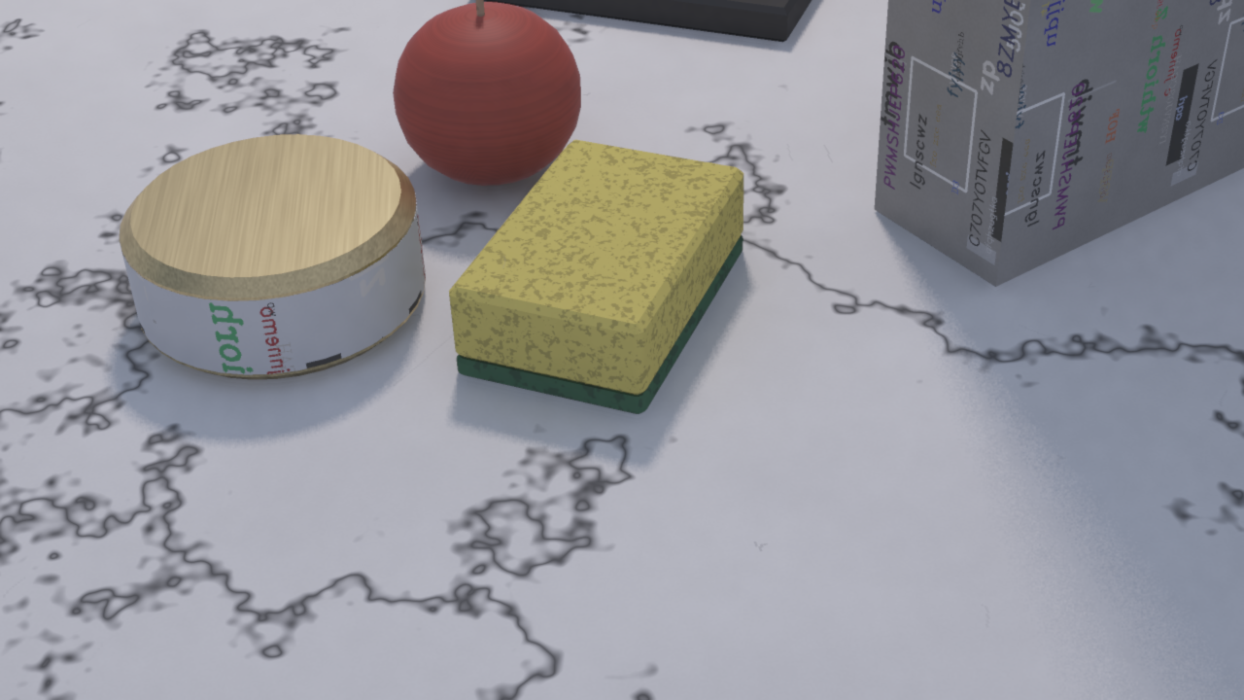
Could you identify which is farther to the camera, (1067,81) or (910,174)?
(910,174)

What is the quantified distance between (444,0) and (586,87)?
0.09 m

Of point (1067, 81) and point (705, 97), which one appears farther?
point (705, 97)

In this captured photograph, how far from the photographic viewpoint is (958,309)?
1.634 ft

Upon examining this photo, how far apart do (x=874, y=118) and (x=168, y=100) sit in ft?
0.83

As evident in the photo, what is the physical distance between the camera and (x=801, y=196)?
55.0cm

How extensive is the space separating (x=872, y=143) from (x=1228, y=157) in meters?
0.11

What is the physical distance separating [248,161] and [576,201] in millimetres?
100

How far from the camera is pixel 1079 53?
473 mm

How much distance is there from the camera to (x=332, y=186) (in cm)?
49.7

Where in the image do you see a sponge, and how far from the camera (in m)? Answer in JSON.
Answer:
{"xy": [600, 275], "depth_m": 0.465}

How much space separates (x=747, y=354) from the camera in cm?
48.4

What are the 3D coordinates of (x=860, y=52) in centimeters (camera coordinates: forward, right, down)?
(62.8, 8.8, -11.0)

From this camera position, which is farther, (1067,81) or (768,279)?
(768,279)

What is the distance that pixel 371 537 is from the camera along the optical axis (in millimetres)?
428

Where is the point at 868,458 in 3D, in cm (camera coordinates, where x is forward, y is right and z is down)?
(44.6, 6.4, 2.8)

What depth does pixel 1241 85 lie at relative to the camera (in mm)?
529

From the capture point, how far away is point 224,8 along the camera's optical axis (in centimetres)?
67.5
